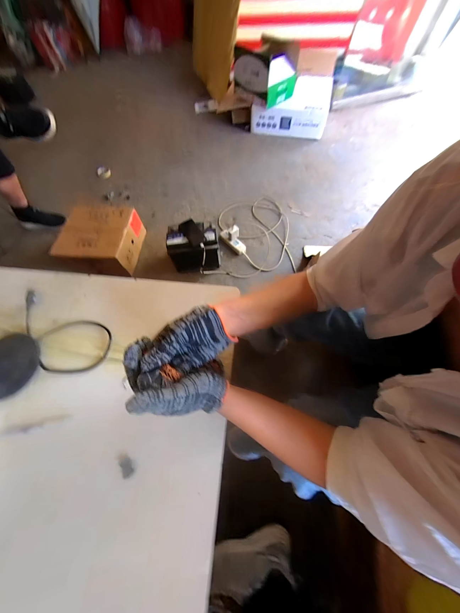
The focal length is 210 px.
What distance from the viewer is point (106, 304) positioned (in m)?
0.518

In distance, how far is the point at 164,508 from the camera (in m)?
0.366

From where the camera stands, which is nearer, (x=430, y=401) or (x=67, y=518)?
(x=430, y=401)

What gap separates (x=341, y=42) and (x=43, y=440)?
2.393 meters

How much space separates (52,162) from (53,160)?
2.1cm

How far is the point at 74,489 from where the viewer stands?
36.5 centimetres

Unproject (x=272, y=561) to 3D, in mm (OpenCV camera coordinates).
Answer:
(118, 700, 565)

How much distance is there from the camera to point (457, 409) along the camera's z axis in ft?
0.592

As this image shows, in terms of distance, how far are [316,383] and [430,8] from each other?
237.3 centimetres

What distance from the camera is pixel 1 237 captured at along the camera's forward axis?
1149 millimetres

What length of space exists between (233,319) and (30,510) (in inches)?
18.97

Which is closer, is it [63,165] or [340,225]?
[340,225]

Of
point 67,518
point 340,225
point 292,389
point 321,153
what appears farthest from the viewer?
point 321,153

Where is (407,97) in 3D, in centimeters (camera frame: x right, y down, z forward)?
(133.0, -156.4, 153.7)

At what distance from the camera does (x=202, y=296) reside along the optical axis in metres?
0.525

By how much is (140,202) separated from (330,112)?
4.801ft

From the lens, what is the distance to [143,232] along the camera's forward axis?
112.2 cm

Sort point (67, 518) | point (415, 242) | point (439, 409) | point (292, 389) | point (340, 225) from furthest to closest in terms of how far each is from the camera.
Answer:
point (340, 225) > point (292, 389) > point (67, 518) > point (415, 242) > point (439, 409)

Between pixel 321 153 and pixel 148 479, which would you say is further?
pixel 321 153

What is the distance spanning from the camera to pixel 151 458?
1.309 feet

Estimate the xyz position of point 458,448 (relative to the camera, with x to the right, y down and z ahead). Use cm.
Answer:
(20.6, 12.8, 18.5)

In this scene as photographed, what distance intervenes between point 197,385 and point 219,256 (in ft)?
2.958

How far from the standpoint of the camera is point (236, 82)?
4.755 ft
